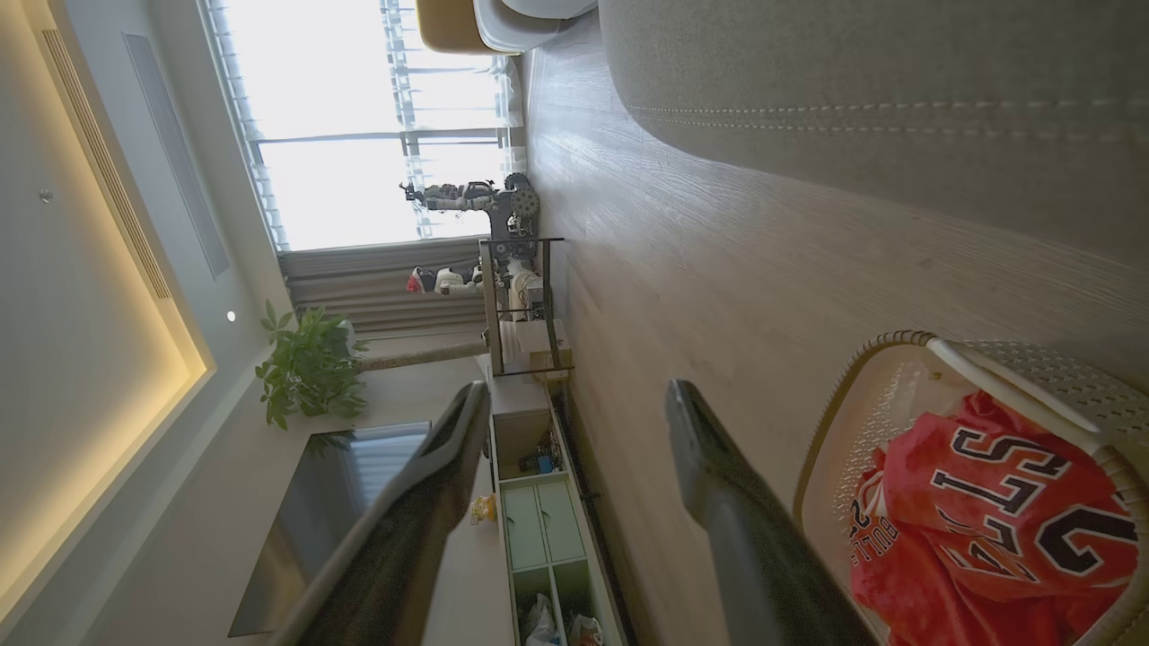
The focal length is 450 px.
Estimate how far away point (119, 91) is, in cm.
277.9
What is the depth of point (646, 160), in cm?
123.4
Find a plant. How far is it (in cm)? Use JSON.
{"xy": [309, 373], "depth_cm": 361.0}
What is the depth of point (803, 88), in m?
0.179
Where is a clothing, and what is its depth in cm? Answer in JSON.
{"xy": [995, 539], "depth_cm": 29.2}
